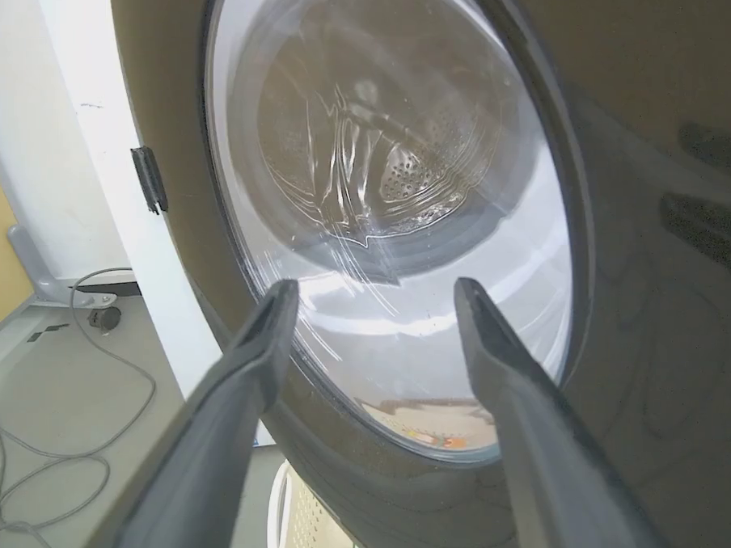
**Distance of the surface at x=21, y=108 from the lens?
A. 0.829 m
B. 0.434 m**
A.

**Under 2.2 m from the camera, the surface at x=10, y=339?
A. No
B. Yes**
B.

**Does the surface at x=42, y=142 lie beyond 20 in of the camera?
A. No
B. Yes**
B.

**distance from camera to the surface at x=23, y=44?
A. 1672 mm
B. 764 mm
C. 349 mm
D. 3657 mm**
B.

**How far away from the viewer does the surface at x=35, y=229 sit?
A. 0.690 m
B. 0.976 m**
B.

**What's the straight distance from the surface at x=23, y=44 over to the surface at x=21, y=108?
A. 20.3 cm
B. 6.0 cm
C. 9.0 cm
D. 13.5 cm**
D.

